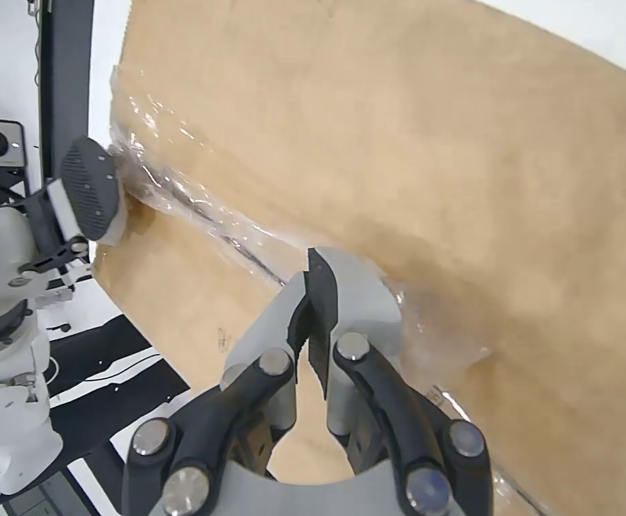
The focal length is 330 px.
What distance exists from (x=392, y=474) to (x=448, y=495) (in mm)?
11

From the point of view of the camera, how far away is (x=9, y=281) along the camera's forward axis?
0.643 ft

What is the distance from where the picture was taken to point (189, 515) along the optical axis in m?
0.056

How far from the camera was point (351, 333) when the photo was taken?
0.287 feet

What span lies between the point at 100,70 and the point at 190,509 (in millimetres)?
578

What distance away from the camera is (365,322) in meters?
0.094

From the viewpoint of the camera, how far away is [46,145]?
979 millimetres

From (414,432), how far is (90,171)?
0.674 ft

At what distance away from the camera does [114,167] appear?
184 mm

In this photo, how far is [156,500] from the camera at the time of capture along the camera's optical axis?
0.207ft

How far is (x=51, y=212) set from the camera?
199 millimetres

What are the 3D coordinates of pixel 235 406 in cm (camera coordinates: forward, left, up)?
(7.6, 1.8, -3.5)

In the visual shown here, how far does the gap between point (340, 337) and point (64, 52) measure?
1.136 m

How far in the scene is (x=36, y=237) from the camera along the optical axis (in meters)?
0.199

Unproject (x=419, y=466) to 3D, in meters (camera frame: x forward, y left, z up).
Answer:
(0.064, -0.021, -0.041)

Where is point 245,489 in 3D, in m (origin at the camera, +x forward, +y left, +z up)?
(0.062, 0.013, -0.044)

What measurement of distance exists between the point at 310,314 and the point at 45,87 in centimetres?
120.3
